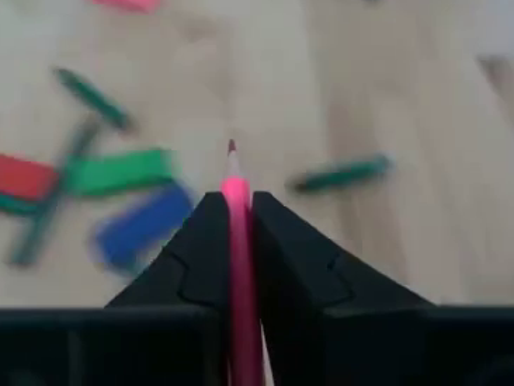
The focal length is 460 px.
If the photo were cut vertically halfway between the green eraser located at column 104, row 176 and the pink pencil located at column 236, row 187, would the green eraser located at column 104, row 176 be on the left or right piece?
Left
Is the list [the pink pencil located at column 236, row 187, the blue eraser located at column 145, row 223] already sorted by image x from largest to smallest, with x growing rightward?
Yes
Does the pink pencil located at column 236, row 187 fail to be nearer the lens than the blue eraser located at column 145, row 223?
No
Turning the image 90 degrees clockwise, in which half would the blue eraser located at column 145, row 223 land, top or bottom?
Top
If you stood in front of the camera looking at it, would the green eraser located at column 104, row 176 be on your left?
No
